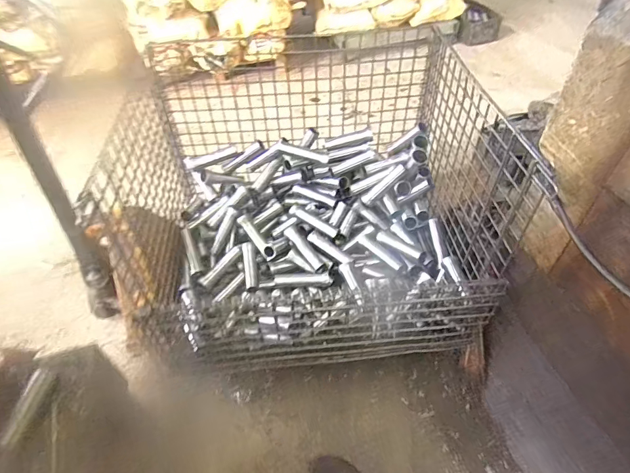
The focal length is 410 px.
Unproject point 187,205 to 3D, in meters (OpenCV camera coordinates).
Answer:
(-0.496, -0.119, 1.590)

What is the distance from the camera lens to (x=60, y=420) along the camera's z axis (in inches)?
32.16

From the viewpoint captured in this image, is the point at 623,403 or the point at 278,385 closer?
the point at 623,403

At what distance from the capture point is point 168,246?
1.351 m

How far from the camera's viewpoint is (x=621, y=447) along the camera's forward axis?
0.929m

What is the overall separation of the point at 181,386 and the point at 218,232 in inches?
20.90

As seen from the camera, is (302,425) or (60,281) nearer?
(302,425)

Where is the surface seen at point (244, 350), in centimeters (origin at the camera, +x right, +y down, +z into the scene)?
(-21.8, 35.0, 126.5)

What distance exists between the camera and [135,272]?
1.055m

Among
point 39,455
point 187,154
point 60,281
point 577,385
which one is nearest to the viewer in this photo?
point 39,455

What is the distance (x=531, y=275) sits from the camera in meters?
1.063

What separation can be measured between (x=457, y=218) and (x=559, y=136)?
0.465 m

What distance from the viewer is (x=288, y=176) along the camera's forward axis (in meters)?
1.586

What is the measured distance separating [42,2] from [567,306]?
2842 millimetres

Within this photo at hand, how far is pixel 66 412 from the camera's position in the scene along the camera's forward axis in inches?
31.87

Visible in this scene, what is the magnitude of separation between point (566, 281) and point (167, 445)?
3.839ft

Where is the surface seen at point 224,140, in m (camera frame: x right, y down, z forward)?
(-0.345, -0.366, 1.561)

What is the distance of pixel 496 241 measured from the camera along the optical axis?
1.075 meters

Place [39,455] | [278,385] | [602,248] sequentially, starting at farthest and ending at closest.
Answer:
[278,385] → [602,248] → [39,455]

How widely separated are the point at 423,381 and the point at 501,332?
30.9 centimetres

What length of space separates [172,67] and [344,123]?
1.528 m

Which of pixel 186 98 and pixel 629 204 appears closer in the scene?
pixel 629 204

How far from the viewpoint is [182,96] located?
4.662 ft
